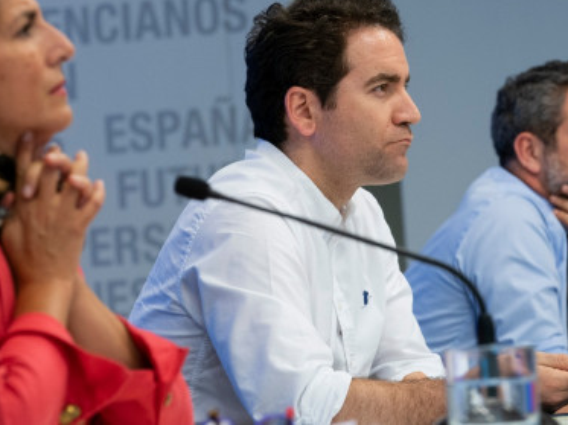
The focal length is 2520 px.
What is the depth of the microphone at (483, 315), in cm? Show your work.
Edge pixels: (182, 174), (495, 330)
True size across the line of sight ≈ 43.5 cm
Size in pixels = √((495 − 182)² + (330 − 174)²) = 350 px
Distance = focal length × true size / size in pixels = 2520 × 43.5 / 350 = 313.2 cm
